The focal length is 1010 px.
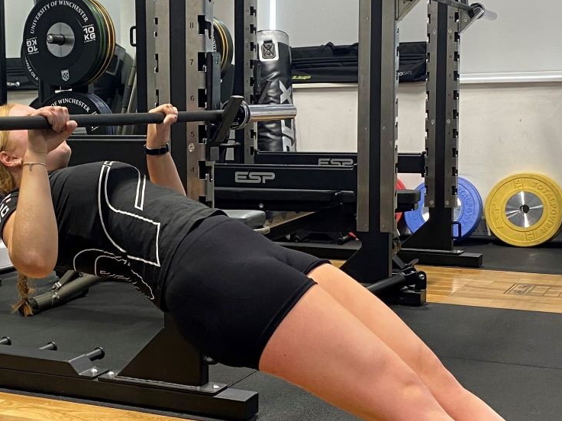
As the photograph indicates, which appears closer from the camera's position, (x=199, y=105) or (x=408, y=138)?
(x=199, y=105)

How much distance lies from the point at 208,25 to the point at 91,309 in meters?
1.78

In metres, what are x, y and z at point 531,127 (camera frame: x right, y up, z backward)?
(1.57, 0.52, -6.74)

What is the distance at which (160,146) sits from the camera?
244 cm

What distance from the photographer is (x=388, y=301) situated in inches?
180

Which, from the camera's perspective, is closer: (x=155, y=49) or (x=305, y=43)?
(x=155, y=49)

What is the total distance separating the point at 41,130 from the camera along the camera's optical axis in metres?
1.96

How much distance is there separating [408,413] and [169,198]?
0.66 meters

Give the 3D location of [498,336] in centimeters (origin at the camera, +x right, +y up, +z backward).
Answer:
(81, -48, -398)

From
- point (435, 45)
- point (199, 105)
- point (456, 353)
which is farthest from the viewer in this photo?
point (435, 45)

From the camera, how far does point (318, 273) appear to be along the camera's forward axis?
2010 millimetres

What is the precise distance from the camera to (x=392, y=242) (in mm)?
4621

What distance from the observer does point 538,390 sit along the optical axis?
10.5 feet

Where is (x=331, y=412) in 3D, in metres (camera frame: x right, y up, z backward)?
(0.14, -0.58, -2.92)

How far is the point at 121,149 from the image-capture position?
304cm

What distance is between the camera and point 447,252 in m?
5.79

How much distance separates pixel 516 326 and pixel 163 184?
7.04 feet

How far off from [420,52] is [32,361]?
4540 millimetres

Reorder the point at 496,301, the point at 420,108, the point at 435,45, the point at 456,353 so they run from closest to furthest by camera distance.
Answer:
the point at 456,353
the point at 496,301
the point at 435,45
the point at 420,108

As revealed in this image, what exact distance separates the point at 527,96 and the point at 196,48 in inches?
164

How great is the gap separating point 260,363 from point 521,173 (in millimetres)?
5085

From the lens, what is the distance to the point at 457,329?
410cm

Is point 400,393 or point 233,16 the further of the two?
point 233,16
